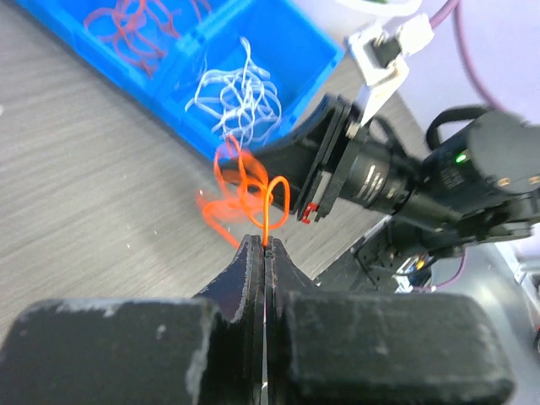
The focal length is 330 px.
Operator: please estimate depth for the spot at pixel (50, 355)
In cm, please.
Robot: The spot at pixel (50, 355) sits about 3.0 cm away.
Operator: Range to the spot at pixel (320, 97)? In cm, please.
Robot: Roughly 59.9 cm.
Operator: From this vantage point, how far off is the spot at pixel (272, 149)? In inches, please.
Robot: Its depth is about 10.9 in.
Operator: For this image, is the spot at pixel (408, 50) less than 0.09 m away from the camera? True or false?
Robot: false
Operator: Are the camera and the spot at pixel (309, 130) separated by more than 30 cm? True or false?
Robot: false
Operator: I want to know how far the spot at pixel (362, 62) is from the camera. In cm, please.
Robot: The spot at pixel (362, 62) sits about 23.8 cm away.
